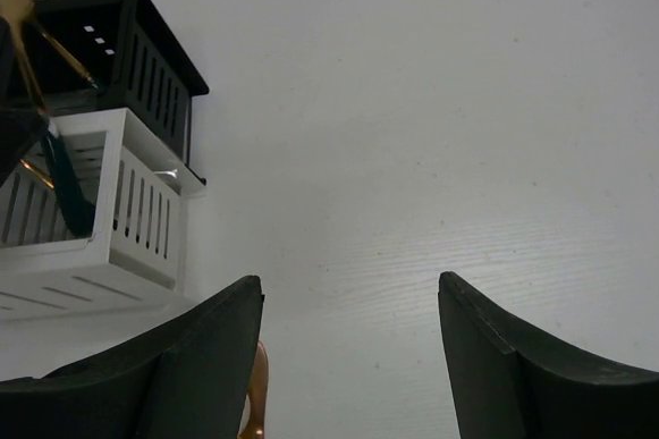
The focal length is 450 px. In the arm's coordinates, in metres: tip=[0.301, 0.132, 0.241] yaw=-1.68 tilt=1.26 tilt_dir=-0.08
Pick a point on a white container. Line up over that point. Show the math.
White container: at (49, 261)
Where the gripper would land: (387, 353)
Error right in the image ~ -0.187 m
Error up in the image ~ 0.041 m
Image right, in the arm's axes = (cos(yaw), sin(yaw)) = (cos(-1.68), sin(-1.68)) = (-0.109, -0.994)
Image up, in the arm's axes = (-sin(yaw), cos(yaw)) = (0.994, -0.109)
Move = error right * image right + error up * image up = -0.187 * (-0.109, -0.994) + 0.041 * (0.994, -0.109) = (0.061, 0.181) m
Target = tip + move = (0.301, 0.132) + (0.061, 0.181) = (0.362, 0.313) m
Distance to move = sqrt(0.061**2 + 0.181**2) = 0.191 m
Lined up already (within 0.02 m)? 0.191 >= 0.02, so no
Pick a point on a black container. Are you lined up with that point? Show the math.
Black container: at (111, 28)
Where the gripper would land: (387, 353)
Error right in the image ~ -0.197 m
Error up in the image ~ 0.231 m
Image right, in the arm's axes = (cos(yaw), sin(yaw)) = (cos(-1.68), sin(-1.68)) = (-0.109, -0.994)
Image up, in the arm's axes = (-sin(yaw), cos(yaw)) = (0.994, -0.109)
Move = error right * image right + error up * image up = -0.197 * (-0.109, -0.994) + 0.231 * (0.994, -0.109) = (0.251, 0.171) m
Target = tip + move = (0.301, 0.132) + (0.251, 0.171) = (0.552, 0.303) m
Distance to move = sqrt(0.251**2 + 0.171**2) = 0.304 m
Lined up (within 0.02 m)? 0.304 >= 0.02, so no
